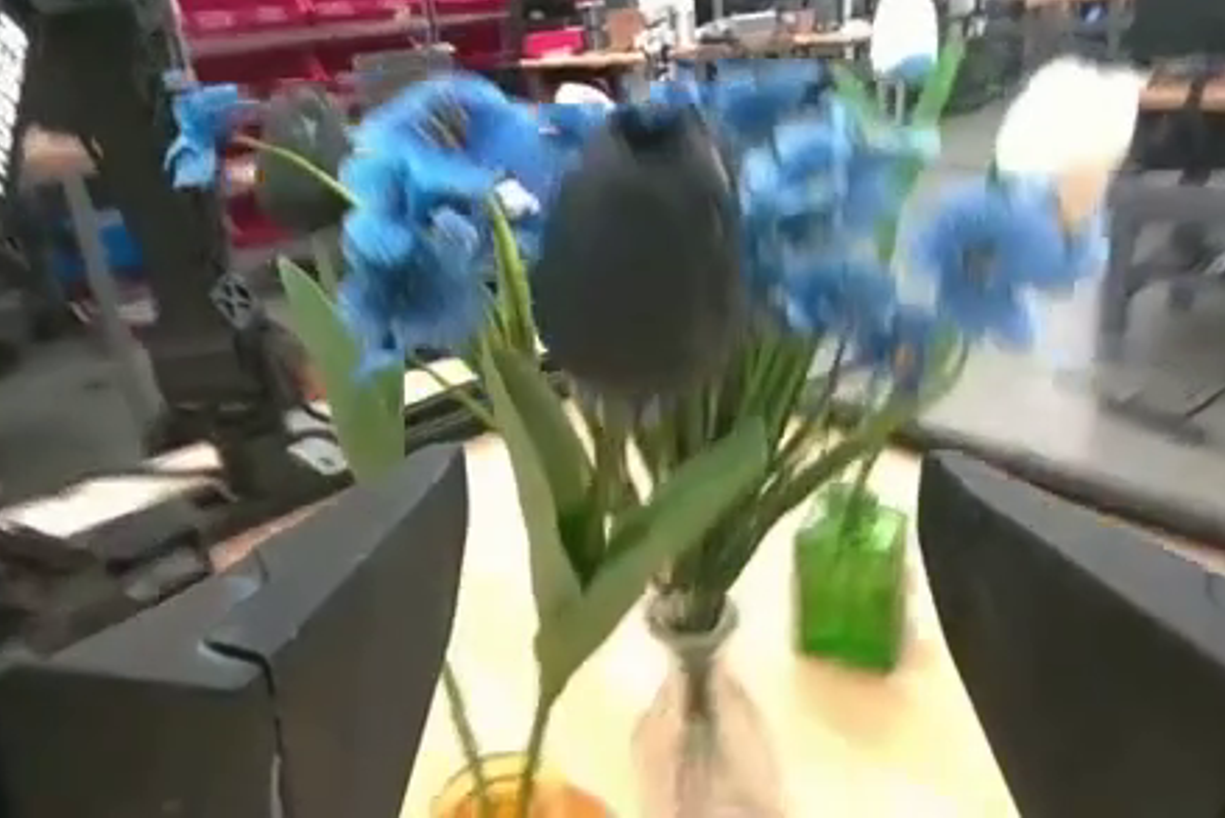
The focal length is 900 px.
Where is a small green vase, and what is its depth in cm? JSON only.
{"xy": [855, 582], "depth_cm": 44.9}
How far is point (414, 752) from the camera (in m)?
0.09
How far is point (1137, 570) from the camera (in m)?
0.07
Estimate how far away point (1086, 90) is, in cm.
27.4
